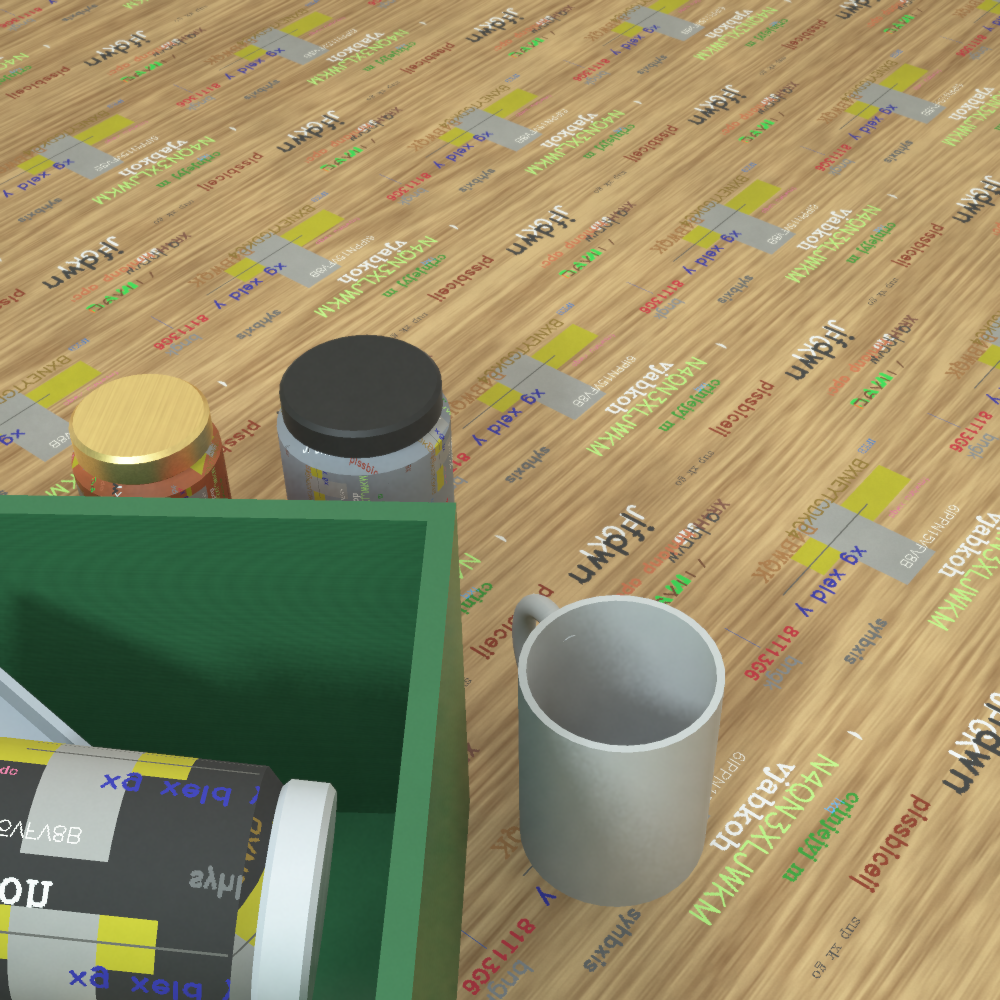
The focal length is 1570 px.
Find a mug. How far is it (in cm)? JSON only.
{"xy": [624, 696], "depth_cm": 63.9}
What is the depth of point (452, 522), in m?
0.529
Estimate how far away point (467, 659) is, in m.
0.709
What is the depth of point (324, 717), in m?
0.603
